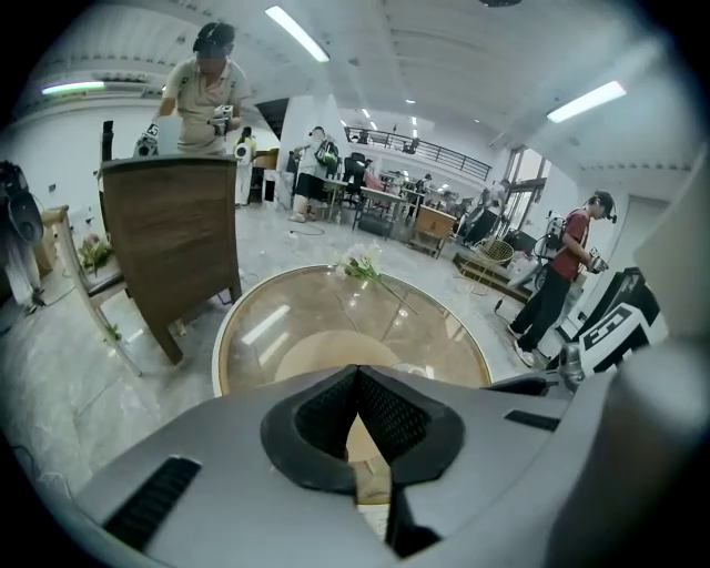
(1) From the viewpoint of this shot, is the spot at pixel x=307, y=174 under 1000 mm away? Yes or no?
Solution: No.
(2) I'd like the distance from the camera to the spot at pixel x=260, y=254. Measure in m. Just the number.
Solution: 1.437
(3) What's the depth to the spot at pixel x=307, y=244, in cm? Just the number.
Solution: 187.3
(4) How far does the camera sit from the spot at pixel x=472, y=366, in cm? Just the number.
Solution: 34.7
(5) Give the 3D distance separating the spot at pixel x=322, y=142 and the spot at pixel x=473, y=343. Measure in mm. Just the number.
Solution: 2990
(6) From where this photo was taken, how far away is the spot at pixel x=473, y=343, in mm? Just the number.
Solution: 385
